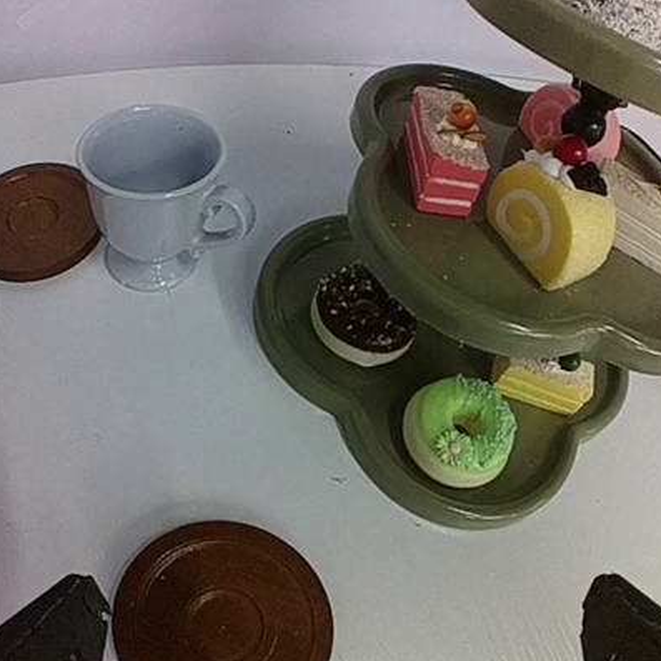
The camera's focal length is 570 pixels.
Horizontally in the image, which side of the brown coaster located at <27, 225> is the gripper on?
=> Right.
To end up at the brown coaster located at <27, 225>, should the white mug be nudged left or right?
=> Left.
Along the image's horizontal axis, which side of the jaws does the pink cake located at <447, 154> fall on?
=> Right.
